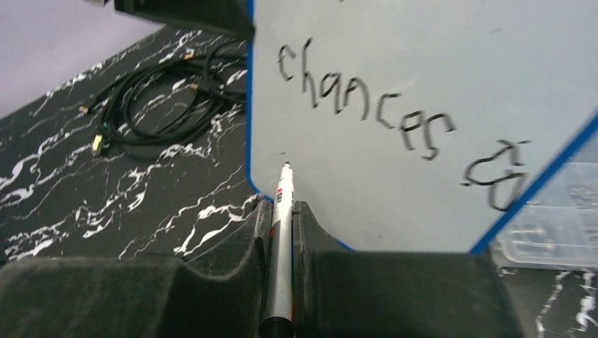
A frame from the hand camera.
The surface at 242,117 lies at roughly 41.6 cm from the camera.
Of the surface at 36,158 and the surface at 236,35, the one nearer the lens is the surface at 236,35.
The z-distance from the camera to the surface at 419,144 is 18.9 cm.
